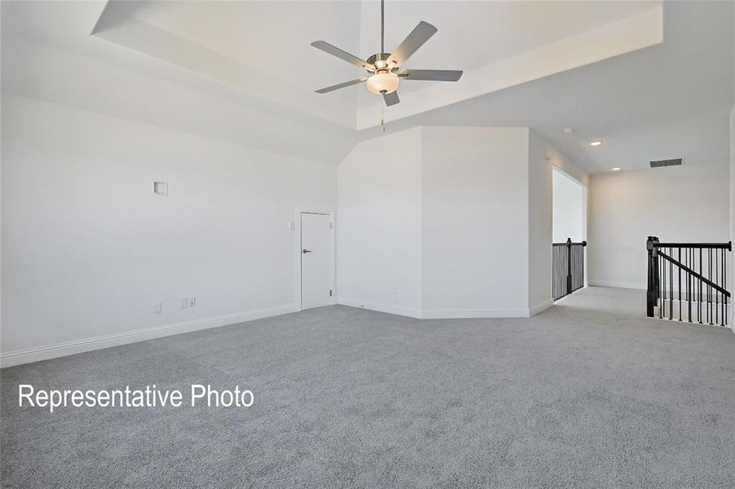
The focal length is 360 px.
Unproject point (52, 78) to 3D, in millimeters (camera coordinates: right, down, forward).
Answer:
(-2988, -1575, 3391)

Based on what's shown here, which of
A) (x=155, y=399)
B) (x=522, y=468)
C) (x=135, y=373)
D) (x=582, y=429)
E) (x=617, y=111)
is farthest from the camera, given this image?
(x=617, y=111)

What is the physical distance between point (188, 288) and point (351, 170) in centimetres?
328

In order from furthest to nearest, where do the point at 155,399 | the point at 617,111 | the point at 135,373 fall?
the point at 617,111, the point at 135,373, the point at 155,399

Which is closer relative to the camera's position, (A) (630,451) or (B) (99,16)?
(A) (630,451)

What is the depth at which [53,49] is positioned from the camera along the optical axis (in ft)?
10.4

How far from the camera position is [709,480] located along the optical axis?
1722 mm

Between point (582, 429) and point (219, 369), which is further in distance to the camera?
point (219, 369)

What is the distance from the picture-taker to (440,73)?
2984 millimetres

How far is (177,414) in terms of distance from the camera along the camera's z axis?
243 centimetres

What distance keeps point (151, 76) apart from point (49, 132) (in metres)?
1.17

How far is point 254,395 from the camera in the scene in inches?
106

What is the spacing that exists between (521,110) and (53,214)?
5.44 metres

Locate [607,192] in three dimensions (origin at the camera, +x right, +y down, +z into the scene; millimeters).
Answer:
(5790, -1250, 8625)

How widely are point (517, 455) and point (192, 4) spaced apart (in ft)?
14.3

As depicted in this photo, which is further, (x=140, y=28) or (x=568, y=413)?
(x=140, y=28)

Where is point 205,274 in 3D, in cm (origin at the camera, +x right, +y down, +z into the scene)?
(-221, 41, 486)

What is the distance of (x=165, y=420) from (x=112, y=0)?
126 inches

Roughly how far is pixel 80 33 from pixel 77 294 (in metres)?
2.53

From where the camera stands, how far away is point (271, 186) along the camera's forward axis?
5.64 metres

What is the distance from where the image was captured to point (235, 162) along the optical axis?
5.19m

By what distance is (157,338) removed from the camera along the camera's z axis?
431cm

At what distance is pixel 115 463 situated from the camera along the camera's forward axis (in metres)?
1.90
